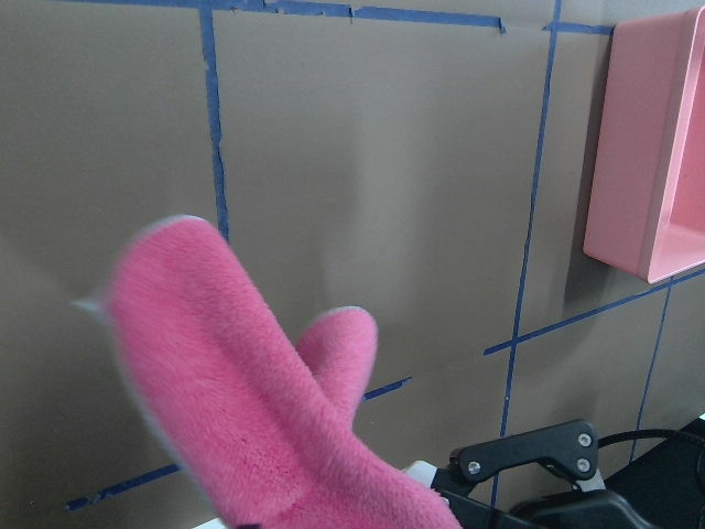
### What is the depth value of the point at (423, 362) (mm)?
619 mm

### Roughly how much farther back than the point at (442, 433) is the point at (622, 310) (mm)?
158 mm

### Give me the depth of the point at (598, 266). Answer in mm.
760 mm

